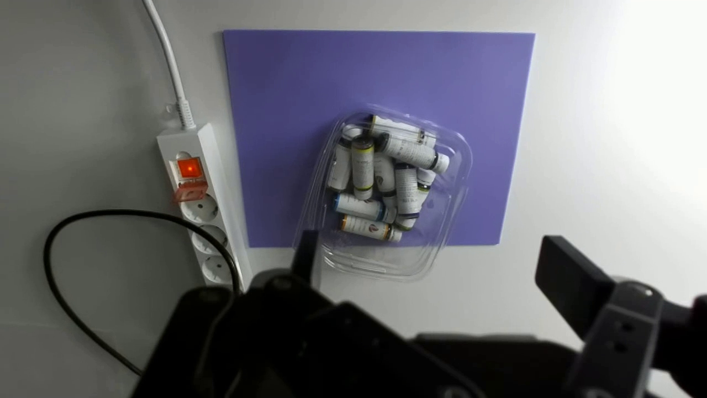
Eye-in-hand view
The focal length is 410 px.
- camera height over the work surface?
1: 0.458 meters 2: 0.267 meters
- 1
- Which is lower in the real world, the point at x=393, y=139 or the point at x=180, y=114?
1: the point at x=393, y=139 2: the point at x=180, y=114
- 2
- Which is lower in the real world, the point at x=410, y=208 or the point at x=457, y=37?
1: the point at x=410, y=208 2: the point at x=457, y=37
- 2
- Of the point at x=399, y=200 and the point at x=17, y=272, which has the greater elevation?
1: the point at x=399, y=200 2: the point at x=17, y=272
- 1
